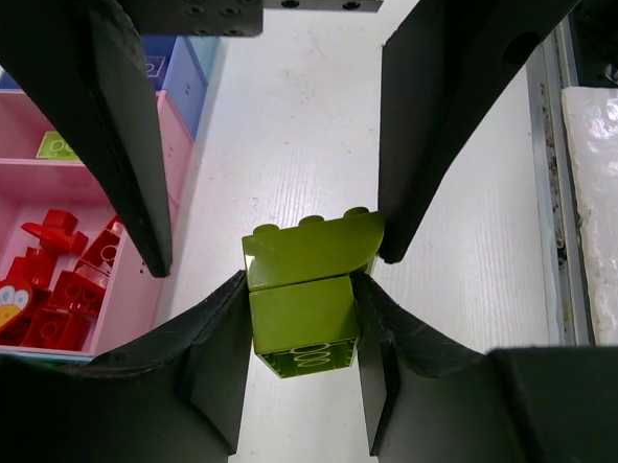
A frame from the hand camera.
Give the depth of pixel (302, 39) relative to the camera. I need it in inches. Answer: 18.6 in
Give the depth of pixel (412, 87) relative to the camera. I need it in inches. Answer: 4.4 in
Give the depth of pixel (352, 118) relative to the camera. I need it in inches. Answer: 16.5 in
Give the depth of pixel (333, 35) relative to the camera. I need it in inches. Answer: 18.5 in
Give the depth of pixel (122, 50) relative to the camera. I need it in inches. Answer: 3.9 in
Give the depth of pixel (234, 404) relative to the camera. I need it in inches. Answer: 4.4 in
